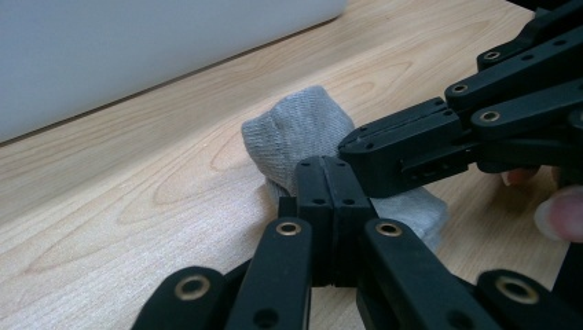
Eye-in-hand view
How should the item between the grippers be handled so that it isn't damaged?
Pinch gently without pulling hard

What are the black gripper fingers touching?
A grey sock

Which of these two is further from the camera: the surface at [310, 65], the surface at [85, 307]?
The surface at [310, 65].

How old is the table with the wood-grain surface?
I can't tell the table's age from this photo.

